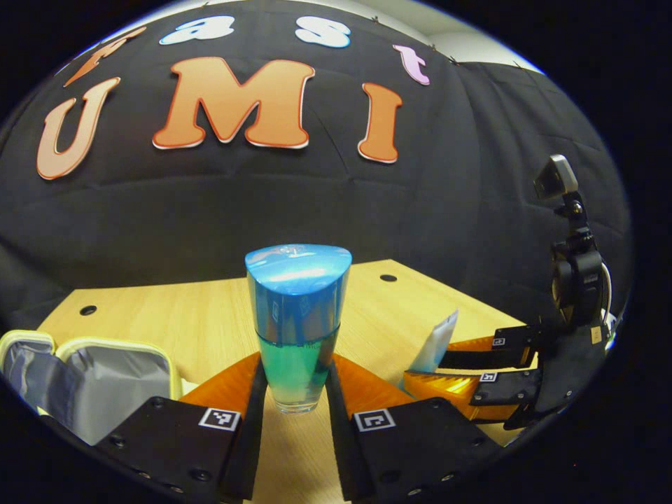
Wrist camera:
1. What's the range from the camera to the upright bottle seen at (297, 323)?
0.076m
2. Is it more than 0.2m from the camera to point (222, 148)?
yes
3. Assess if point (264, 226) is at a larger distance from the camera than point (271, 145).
yes
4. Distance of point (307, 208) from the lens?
0.565m
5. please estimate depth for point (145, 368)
0.181m
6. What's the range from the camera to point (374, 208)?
0.669m
